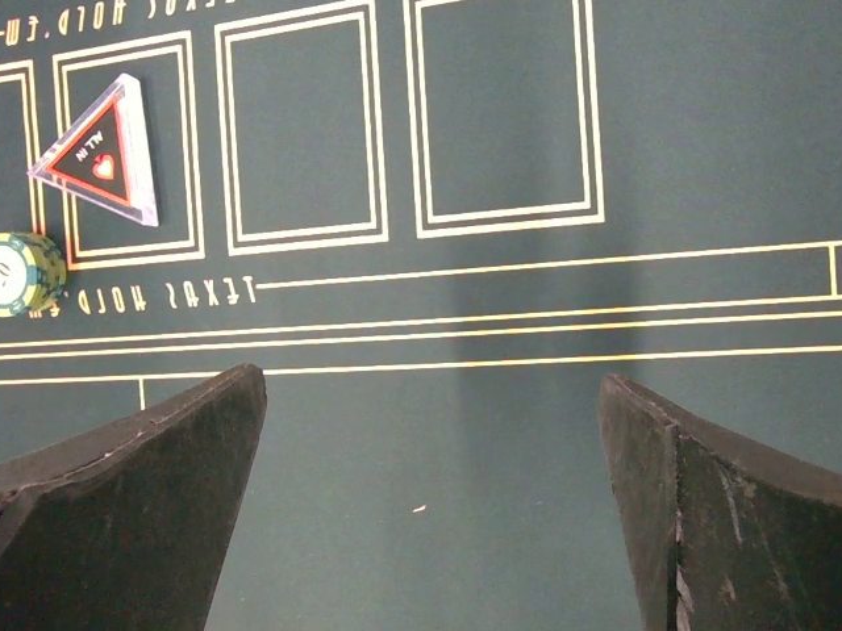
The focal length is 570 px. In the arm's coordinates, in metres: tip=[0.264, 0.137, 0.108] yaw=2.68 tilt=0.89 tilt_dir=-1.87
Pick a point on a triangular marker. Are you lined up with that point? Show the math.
Triangular marker: at (94, 164)
Where the gripper would land if lowered straight down: (483, 354)
Gap right in the picture ≈ -0.184 m
Gap up in the picture ≈ 0.088 m
Picture right, in the arm's axes = (cos(yaw), sin(yaw)) = (cos(2.68), sin(2.68)) = (-0.895, 0.445)
Picture up, in the arm's axes = (-sin(yaw), cos(yaw)) = (-0.445, -0.895)
Move = gap right × picture right + gap up × picture up = -0.184 × (-0.895, 0.445) + 0.088 × (-0.445, -0.895) = (0.126, -0.161) m
Target = tip + move = (0.264, 0.137) + (0.126, -0.161) = (0.390, -0.024) m
Length of the move = √(0.126² + (-0.161)²) = 0.204 m
Lined up (within 0.02 m)? 0.204 ≥ 0.02, so no
